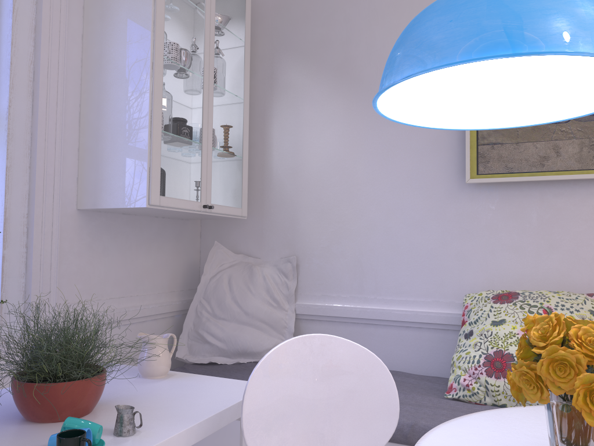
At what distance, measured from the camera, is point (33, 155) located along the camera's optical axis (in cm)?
208

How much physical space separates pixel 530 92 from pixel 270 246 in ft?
5.91

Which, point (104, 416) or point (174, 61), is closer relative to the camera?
point (104, 416)

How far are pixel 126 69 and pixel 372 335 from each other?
1722 millimetres

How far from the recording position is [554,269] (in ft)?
7.63

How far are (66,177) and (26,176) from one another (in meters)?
0.17

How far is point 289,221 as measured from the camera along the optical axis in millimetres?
2875

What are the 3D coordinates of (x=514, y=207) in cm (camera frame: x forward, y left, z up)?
(241, -102, 7)

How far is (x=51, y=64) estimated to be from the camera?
2131mm

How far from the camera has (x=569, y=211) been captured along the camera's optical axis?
231 centimetres

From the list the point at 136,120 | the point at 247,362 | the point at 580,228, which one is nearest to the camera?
the point at 136,120

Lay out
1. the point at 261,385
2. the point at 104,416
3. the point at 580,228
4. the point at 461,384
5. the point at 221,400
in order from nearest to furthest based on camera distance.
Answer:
the point at 261,385
the point at 104,416
the point at 221,400
the point at 461,384
the point at 580,228

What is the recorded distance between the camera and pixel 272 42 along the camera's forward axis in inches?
117

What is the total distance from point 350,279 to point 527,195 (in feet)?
3.13

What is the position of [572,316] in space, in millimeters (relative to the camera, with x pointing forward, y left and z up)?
(2021, -1083, -368)

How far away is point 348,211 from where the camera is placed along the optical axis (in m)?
2.74

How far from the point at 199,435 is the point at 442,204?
167cm

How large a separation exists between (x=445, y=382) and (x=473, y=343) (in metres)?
0.32

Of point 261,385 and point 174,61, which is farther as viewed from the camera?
point 174,61

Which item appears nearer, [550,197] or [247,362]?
[550,197]

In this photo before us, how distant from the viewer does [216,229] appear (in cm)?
307

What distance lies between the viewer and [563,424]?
87 centimetres

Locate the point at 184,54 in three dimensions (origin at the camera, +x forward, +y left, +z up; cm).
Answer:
(233, 51, 76)
